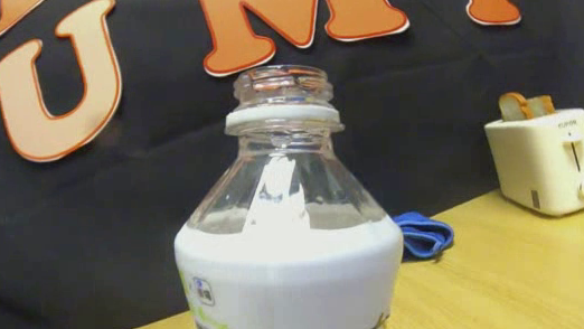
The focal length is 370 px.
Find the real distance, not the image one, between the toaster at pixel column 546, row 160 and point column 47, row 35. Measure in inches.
33.3 in
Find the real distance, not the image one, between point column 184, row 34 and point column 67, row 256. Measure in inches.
18.8 in
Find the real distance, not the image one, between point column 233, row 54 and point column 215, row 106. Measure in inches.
4.0 in
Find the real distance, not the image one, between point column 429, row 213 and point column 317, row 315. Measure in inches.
23.5 in
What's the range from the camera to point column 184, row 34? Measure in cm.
54.1 cm
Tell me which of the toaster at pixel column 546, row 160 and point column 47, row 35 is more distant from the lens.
point column 47, row 35
